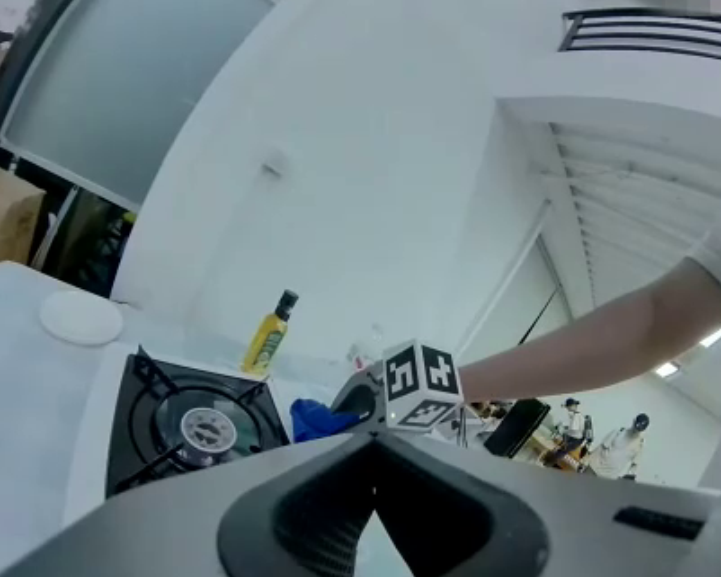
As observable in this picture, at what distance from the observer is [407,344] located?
0.977 ft

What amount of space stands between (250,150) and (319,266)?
1.956 ft

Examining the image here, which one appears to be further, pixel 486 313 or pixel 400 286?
pixel 486 313

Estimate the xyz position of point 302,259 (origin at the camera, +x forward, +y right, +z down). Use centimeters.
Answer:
(125.0, -26.8, -13.5)

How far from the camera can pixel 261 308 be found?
124.0cm

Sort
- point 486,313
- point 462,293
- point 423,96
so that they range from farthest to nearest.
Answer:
1. point 486,313
2. point 462,293
3. point 423,96

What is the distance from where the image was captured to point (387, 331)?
1707mm

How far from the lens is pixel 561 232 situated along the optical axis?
2450 millimetres

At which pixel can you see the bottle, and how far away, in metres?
(270, 329), 0.543 metres

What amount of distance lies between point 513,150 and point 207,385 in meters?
2.13

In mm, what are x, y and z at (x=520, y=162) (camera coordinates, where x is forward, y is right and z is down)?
(1725, 1164, -939)

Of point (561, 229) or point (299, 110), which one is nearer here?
point (299, 110)

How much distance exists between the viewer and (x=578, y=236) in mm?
2500

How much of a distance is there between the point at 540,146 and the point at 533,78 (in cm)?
54.1

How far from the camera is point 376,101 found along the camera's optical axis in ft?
3.62

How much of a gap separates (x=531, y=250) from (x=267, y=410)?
3.00m

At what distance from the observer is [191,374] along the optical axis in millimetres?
337

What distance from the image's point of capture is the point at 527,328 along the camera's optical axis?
11.067 ft

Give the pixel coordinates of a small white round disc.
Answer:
(83,319)
